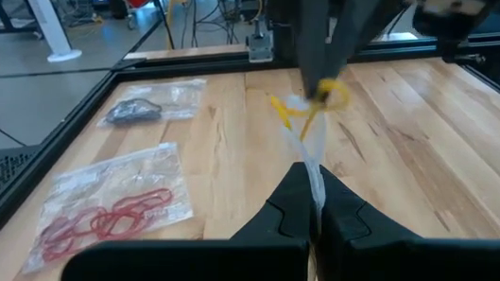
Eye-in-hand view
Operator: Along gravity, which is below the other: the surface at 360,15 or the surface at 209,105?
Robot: The surface at 209,105
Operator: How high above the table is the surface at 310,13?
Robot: Approx. 231 millimetres
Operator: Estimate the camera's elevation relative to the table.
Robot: Approx. 267 millimetres
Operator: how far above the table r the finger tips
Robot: Approx. 191 millimetres
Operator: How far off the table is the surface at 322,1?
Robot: Approx. 236 millimetres
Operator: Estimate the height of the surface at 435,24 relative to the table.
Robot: Approx. 210 millimetres
